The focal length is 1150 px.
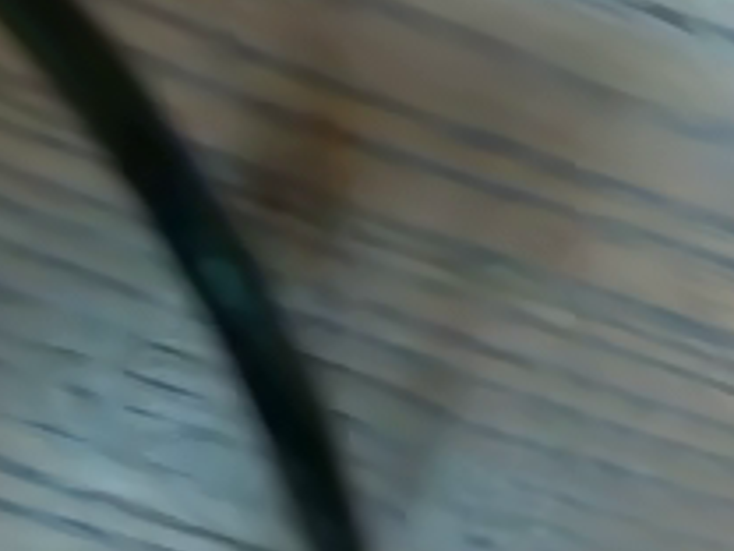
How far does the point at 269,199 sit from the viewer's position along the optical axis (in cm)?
11.5

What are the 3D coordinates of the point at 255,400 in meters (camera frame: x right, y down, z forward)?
(-0.012, 0.014, 0.126)

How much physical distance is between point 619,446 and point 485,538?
1.9 centimetres

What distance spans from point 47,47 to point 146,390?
1.53 inches

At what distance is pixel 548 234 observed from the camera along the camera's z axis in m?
0.116

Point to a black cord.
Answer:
(248, 305)

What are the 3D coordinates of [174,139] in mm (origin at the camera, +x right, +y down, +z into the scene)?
(-19, -13, 113)

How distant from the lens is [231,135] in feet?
0.370

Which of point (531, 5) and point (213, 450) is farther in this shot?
point (213, 450)

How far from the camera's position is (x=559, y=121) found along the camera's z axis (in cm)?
11.1

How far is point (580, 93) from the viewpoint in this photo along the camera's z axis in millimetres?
109

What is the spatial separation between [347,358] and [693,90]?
4.5cm

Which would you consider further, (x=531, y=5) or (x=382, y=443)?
(x=382, y=443)

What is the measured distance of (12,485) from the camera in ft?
0.435

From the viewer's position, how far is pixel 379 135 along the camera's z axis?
11.2 cm

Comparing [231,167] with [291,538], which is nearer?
[231,167]

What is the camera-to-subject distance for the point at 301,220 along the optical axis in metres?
0.116
